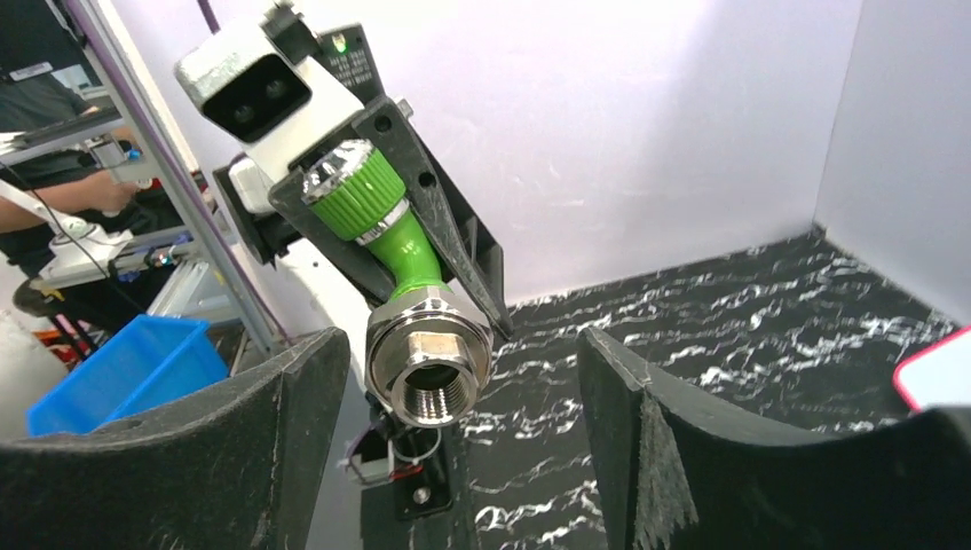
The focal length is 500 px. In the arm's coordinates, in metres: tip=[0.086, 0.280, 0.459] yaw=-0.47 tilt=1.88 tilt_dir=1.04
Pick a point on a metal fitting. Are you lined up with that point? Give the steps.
Metal fitting: pixel (429, 331)
Spot straight below the gripper: (460, 338)
Offset right in the image ≈ -0.009 m
Offset up in the image ≈ 0.001 m
Image right, in the arm's axes = (cos(yaw), sin(yaw)) = (cos(-0.47), sin(-0.47)) = (0.892, -0.453)
Image up, in the arm's axes = (-sin(yaw), cos(yaw)) = (0.453, 0.892)
Move = offset right × image right + offset up × image up = -0.009 × (0.892, -0.453) + 0.001 × (0.453, 0.892) = (-0.008, 0.005) m
Goal = tip + move = (0.086, 0.280) + (-0.008, 0.005) = (0.078, 0.285) m
Distance to move = √((-0.008)² + 0.005²) = 0.009 m
Lined up (within 0.02 m)? 0.009 < 0.02, so yes
